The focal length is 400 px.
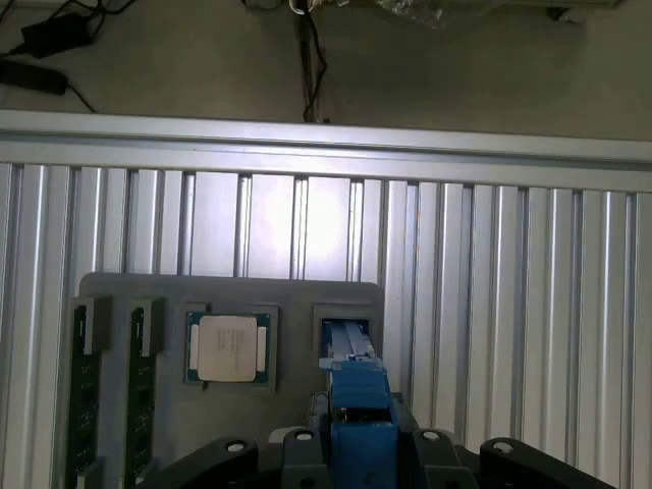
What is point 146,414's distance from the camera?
256 millimetres

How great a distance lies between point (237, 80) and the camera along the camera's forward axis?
43.59 inches

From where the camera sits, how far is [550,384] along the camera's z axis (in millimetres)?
280

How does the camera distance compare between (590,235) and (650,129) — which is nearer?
(590,235)

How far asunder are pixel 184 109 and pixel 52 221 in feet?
3.024

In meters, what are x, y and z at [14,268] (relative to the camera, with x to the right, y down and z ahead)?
(-0.215, 0.013, 0.275)

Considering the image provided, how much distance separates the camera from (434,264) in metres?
0.282

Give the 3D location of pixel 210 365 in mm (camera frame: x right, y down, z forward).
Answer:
(-73, 73, 253)

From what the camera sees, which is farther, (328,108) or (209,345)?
(328,108)

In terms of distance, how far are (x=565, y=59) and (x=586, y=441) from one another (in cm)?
123.1

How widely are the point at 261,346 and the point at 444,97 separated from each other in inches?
42.27

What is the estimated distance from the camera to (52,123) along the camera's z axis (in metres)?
0.274

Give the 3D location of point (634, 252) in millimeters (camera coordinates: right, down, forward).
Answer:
(224, 2, 287)

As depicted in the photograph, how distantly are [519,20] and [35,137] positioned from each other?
1311mm

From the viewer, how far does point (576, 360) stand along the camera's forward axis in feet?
0.925

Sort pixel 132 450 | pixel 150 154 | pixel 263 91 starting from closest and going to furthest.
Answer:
pixel 132 450 < pixel 150 154 < pixel 263 91

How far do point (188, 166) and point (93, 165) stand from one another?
2.64 inches

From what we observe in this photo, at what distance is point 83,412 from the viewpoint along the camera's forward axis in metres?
0.251

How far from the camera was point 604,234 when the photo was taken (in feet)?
0.944

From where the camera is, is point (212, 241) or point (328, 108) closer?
point (212, 241)

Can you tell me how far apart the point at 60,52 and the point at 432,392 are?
1.314 metres

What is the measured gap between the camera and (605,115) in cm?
115.1

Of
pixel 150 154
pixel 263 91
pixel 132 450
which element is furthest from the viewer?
pixel 263 91
